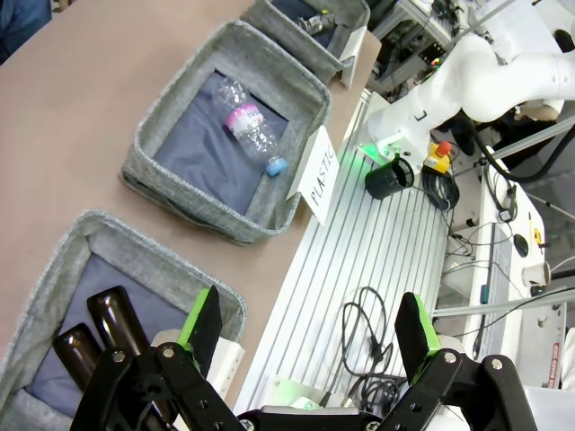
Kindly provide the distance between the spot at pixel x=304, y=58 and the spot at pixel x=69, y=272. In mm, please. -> roughly 525 mm
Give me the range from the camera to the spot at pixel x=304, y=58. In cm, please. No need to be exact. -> Close to 56 cm.
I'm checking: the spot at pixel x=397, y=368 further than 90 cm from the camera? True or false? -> false
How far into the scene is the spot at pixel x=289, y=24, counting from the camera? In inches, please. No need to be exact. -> About 20 in.
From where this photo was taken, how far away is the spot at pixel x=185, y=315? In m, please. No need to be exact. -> Close to 0.41 m.
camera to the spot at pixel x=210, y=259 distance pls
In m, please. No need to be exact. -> Looks like 0.45 m.
